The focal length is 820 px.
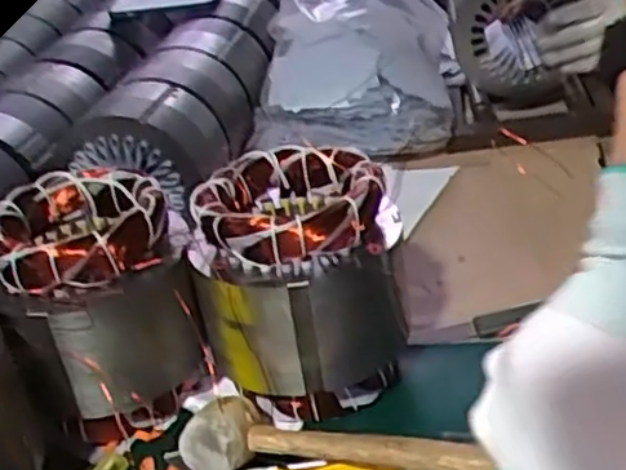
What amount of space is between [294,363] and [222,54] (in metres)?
0.555

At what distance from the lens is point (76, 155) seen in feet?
2.623

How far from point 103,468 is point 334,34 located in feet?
1.984

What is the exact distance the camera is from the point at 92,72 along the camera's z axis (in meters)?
1.018

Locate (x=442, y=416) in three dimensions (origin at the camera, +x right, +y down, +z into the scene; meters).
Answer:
(0.109, 0.154, 0.690)

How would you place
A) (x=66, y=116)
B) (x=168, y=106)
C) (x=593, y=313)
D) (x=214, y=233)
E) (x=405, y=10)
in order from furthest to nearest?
(x=405, y=10) > (x=66, y=116) > (x=168, y=106) > (x=214, y=233) > (x=593, y=313)

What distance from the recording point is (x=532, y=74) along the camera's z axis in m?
1.002

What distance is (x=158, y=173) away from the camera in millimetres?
804

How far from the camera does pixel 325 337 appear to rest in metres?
0.540

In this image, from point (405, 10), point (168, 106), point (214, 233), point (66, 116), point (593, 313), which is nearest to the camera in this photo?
point (593, 313)

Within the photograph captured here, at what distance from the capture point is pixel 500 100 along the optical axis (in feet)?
3.392

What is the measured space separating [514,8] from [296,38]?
28.2cm

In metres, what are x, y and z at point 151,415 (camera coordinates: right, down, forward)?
(-0.118, 0.132, 0.605)

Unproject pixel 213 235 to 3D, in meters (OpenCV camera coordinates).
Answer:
(-0.067, 0.000, 0.552)

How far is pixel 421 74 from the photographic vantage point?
3.301ft

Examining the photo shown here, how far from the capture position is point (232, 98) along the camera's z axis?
957 mm

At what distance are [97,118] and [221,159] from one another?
0.420ft

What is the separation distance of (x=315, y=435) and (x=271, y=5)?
763mm

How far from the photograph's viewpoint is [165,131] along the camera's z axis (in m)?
0.794

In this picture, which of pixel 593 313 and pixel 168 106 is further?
pixel 168 106

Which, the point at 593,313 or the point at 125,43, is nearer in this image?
the point at 593,313

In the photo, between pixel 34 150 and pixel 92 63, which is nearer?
pixel 34 150

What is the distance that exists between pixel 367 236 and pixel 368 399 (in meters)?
0.123
